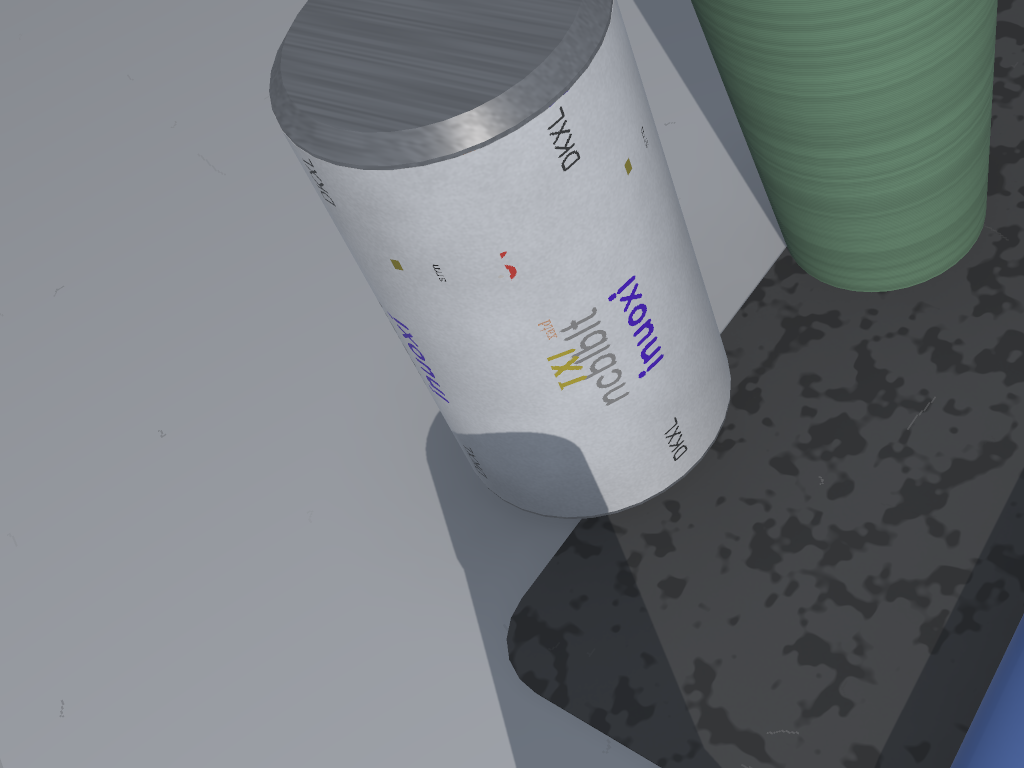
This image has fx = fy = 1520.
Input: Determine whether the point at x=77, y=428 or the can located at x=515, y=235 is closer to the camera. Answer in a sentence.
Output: Out of the point at x=77, y=428 and the can located at x=515, y=235, closest to the camera is the can located at x=515, y=235.
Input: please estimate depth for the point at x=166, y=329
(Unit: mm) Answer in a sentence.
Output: The image puts the point at x=166, y=329 at a depth of 430 mm.
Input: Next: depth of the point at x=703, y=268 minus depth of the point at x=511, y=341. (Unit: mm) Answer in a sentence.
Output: Along the optical axis, the point at x=703, y=268 lies beyond the point at x=511, y=341 by 90 mm.
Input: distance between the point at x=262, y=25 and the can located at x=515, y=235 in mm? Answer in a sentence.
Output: A string stretched from the point at x=262, y=25 to the can located at x=515, y=235 would measure 267 mm.
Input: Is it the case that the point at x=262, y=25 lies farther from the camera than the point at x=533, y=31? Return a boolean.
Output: True
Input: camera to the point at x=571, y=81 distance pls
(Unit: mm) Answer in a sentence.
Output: The z-distance from the camera to the point at x=571, y=81 is 258 mm.
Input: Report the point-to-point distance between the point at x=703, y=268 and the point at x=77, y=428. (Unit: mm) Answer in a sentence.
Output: Measured point to point, the point at x=703, y=268 and the point at x=77, y=428 are 176 mm apart.
